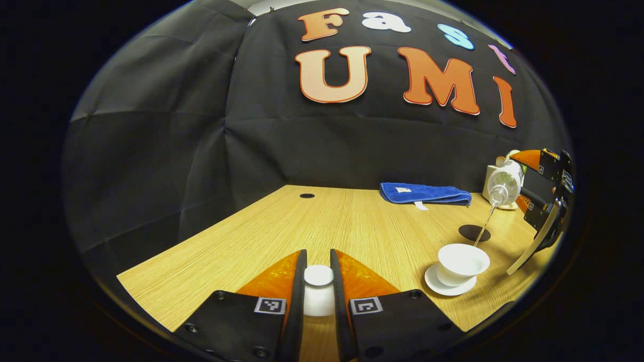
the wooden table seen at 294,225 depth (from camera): 40.0 centimeters
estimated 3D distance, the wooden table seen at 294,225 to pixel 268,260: 15.8 centimeters
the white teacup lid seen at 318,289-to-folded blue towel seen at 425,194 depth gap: 46.4 centimeters
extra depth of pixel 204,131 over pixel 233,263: 27.8 centimeters
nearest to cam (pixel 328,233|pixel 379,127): Pixel 328,233
